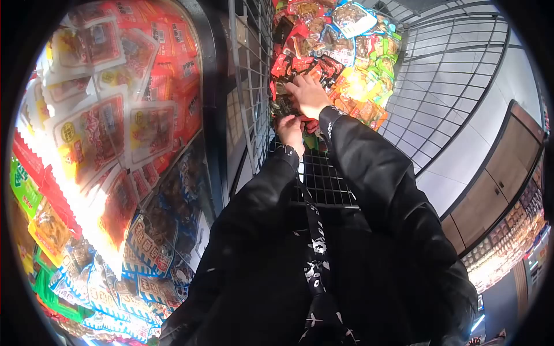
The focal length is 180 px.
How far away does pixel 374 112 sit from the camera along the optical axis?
46.7 cm

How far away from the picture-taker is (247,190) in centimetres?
32.8

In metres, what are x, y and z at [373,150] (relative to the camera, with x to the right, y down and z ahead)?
(0.152, -0.050, 0.274)

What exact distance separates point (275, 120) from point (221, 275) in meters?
0.455

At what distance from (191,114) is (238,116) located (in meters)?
0.304

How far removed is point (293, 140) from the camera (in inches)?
15.85

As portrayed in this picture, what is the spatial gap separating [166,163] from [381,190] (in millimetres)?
319

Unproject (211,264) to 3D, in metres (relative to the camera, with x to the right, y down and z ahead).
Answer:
(-0.105, 0.123, 0.223)

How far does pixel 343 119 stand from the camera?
32.6 centimetres

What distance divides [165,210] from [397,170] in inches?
13.99

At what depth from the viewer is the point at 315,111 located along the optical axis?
0.365 m

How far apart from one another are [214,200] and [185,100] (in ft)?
0.893

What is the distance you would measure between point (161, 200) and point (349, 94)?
1.637 ft

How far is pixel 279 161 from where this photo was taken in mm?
366

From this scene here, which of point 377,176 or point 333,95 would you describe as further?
point 333,95

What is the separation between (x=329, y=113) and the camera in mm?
342

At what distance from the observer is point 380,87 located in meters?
0.402

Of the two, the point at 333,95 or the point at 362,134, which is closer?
the point at 362,134

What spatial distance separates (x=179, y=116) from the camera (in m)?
0.203

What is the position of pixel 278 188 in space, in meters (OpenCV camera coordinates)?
(-0.010, 0.015, 0.337)
